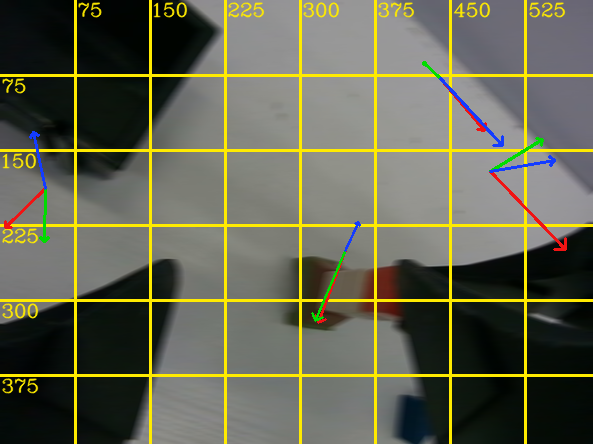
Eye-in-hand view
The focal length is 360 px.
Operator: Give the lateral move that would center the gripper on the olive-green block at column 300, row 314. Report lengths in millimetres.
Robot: Right: 7 mm.
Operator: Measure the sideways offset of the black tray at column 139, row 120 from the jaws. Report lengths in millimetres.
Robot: Left: 85 mm.
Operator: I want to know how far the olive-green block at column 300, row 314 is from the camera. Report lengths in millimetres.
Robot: About 301 mm.
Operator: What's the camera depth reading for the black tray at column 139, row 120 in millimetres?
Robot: About 207 mm.
